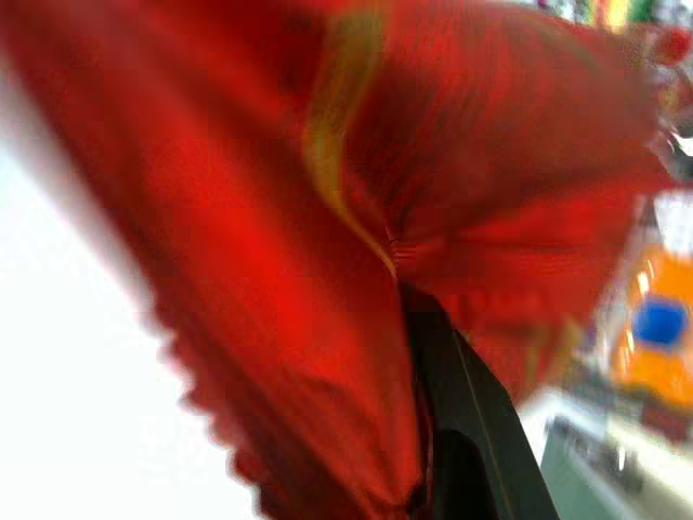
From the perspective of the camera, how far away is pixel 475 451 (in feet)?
0.206

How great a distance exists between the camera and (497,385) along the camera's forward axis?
0.073m

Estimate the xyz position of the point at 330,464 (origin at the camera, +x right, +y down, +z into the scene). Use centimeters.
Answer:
(-0.3, 3.5, 7.2)

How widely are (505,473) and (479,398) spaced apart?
11 mm

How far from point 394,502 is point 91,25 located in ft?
0.396

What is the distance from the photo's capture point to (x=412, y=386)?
0.070 metres

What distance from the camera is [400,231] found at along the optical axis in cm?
9.5

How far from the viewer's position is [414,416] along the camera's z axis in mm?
69

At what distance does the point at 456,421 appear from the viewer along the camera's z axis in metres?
0.065

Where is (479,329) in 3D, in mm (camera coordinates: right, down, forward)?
(33, 18, 107)

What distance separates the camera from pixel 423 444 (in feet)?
0.220

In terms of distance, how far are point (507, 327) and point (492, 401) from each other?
45 millimetres

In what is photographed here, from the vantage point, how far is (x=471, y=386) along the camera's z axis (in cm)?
6.9

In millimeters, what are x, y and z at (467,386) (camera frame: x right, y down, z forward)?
(19, 21, 69)

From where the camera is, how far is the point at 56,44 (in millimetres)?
100
